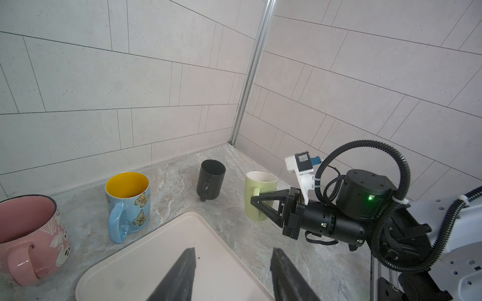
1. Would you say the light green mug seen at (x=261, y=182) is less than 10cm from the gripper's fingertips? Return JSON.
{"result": false}
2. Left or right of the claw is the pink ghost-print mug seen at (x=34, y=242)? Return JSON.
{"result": "left"}
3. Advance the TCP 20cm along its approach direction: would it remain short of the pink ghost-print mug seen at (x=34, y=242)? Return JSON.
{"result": false}
